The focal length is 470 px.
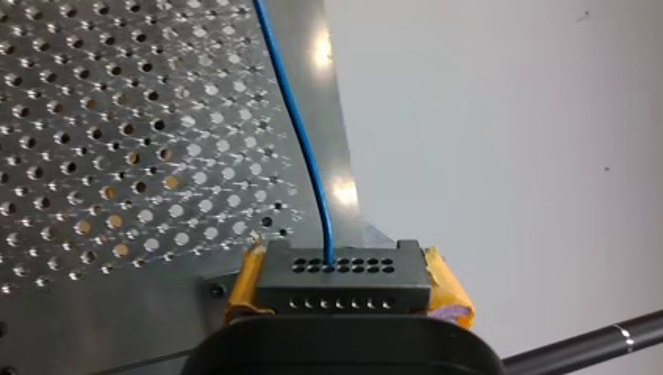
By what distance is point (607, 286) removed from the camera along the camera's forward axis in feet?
1.54

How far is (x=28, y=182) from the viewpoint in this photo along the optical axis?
0.30m

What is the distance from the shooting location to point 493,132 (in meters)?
0.43

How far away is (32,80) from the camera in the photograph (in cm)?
30.2

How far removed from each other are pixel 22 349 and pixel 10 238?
7.3 centimetres

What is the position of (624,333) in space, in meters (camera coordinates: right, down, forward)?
(0.288, 0.131, 0.467)

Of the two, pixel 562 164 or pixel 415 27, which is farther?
pixel 562 164

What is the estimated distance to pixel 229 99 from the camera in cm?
33.5

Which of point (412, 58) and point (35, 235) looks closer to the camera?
point (35, 235)

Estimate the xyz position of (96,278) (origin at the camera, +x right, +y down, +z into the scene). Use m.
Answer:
(-0.159, 0.052, 0.316)

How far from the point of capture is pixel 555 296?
1.494 feet

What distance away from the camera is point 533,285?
0.45m

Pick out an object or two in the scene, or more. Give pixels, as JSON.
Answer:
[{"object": "black connector", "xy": [344, 277]}]

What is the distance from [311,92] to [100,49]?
14.4 centimetres

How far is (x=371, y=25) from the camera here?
39.5 centimetres

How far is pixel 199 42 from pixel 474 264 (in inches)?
11.67

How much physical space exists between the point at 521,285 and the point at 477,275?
0.157 ft

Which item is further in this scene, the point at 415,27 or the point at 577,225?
the point at 577,225
